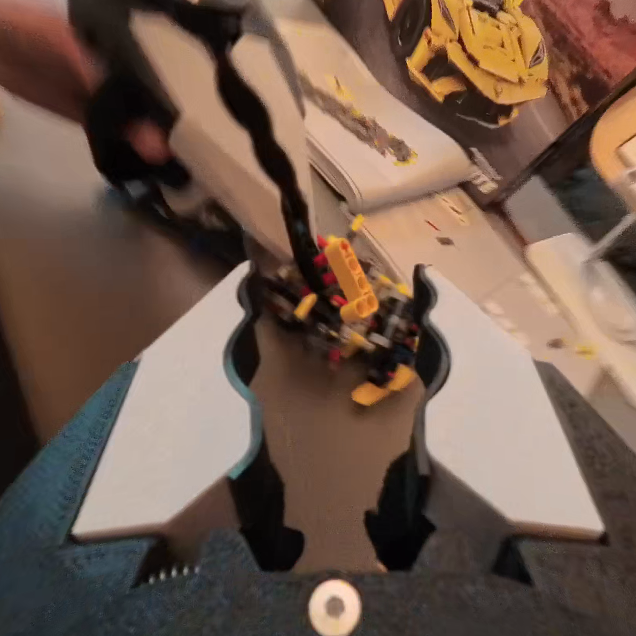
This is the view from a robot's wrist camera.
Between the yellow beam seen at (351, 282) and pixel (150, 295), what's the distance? The straight-line distance between the yellow beam seen at (351, 282) and pixel (150, 295) is 6.0 inches.
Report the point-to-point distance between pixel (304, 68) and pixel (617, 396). The 3D distance between pixel (304, 68) and pixel (617, 396) comes to 19.1 inches.
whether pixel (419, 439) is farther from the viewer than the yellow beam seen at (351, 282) No.
